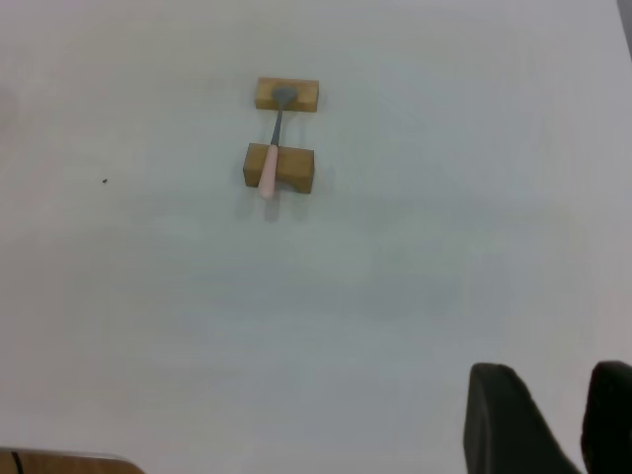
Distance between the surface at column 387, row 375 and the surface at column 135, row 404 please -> 0.19 meters.
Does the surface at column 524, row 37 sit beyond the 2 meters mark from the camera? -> No.
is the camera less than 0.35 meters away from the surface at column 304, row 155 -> No.
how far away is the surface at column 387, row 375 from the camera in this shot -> 0.47 meters.
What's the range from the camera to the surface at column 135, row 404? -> 0.46 meters.
